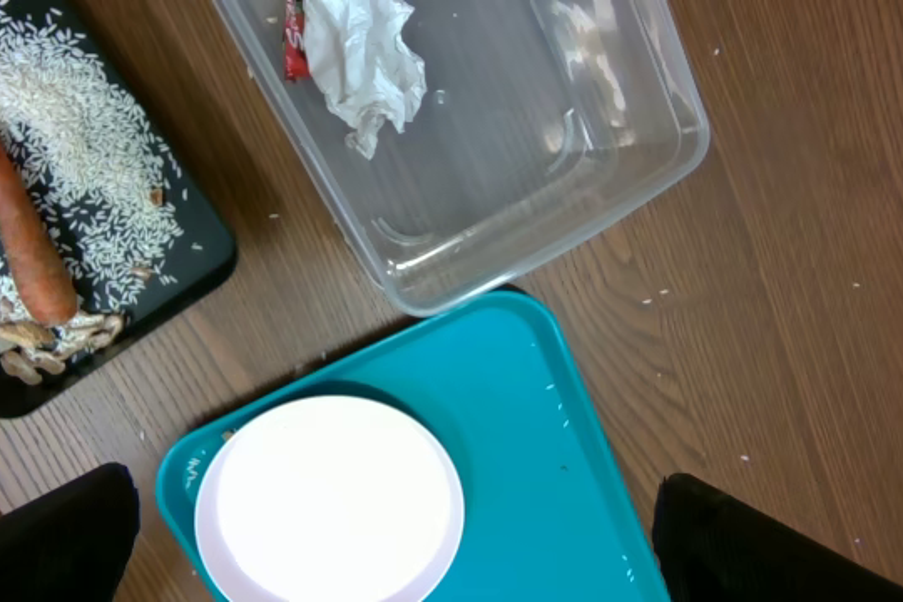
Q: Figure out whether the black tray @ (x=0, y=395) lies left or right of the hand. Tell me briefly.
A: Left, I think.
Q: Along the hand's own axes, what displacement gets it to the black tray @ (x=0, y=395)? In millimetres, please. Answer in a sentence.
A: The gripper should go 249 mm to the left, 128 mm down and 205 mm forward.
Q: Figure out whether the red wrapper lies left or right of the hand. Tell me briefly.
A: Left, I think.
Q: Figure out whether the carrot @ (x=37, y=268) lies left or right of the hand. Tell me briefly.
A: Left, I think.
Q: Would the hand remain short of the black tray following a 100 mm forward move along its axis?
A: Yes
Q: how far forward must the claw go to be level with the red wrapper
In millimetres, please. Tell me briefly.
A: I'd say 277 mm.
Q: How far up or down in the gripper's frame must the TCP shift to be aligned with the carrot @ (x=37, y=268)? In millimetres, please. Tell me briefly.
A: You'd move 47 mm down.
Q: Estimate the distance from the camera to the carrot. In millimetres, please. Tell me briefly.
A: 311 mm, roughly.
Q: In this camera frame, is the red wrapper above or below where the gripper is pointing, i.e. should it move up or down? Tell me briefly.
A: In the picture, up.
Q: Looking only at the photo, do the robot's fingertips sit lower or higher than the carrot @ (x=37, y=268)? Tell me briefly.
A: In the photo, the robot's fingertips appear lower than the carrot @ (x=37, y=268).
